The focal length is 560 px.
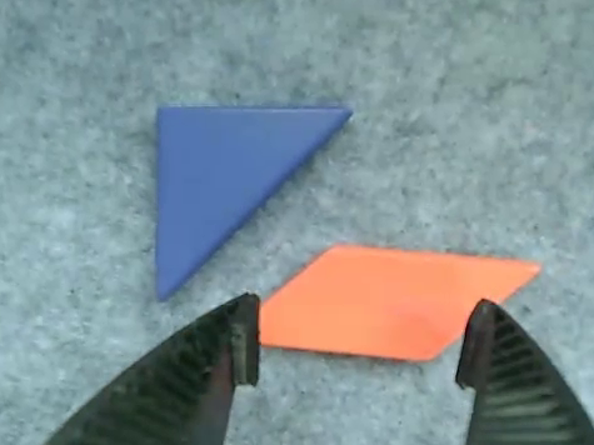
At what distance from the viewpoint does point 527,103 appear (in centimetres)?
13.8

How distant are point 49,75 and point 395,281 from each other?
10.2 cm

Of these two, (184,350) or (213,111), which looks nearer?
(184,350)

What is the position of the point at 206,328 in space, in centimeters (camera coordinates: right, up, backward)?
(-1.7, -2.0, -10.8)

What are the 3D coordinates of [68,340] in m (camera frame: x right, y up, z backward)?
(-0.060, -0.031, -0.149)

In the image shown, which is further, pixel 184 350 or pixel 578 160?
pixel 578 160

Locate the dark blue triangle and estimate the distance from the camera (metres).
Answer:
[224, 173], 0.133 metres

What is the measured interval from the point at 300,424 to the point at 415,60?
0.097 metres

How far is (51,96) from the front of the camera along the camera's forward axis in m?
0.146

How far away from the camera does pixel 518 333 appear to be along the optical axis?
0.109m

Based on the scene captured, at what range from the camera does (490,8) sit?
13.7 cm

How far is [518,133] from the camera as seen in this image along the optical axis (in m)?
0.138

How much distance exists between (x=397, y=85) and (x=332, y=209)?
1.37 inches

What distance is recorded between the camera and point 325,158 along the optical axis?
0.466 ft

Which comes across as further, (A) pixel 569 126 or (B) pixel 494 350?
(A) pixel 569 126

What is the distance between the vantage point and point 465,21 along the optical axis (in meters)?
0.138

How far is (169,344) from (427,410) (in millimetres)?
75

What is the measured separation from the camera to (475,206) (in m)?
0.140
